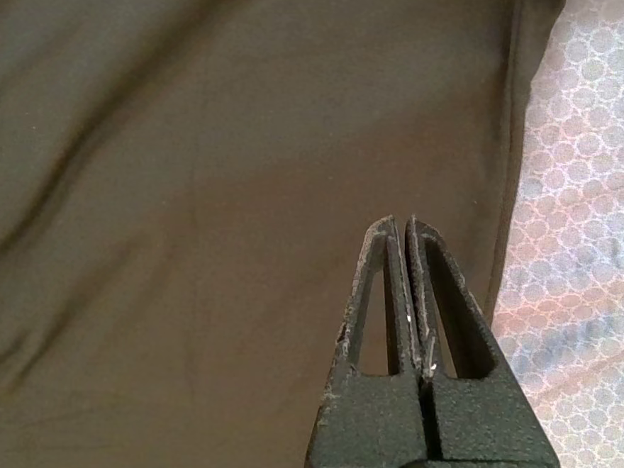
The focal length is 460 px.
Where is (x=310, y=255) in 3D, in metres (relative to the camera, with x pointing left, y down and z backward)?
(0.000, 0.008, -0.177)

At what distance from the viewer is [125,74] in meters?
0.170

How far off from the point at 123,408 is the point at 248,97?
148 mm

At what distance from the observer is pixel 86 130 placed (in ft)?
0.593

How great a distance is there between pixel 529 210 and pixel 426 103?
2.08 inches

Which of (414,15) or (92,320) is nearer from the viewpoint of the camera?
(414,15)

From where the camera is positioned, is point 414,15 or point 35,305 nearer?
point 414,15

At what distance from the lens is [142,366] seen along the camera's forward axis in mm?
204

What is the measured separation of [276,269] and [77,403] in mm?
117

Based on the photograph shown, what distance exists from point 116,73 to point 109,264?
0.073 meters

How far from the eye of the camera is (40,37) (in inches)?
6.87

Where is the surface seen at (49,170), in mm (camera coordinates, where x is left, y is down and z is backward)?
(100, -24, -187)

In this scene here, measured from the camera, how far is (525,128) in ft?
0.482

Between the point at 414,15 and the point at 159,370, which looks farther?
the point at 159,370

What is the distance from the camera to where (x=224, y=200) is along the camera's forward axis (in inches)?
6.97

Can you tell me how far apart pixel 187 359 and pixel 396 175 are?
0.378 ft

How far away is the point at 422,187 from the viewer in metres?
0.162

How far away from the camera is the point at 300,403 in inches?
7.64

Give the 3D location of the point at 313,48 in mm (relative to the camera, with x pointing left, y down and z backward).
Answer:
(-1, -63, -156)

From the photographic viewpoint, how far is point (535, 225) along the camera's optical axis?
15.5 centimetres

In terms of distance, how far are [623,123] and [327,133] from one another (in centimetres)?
9.9
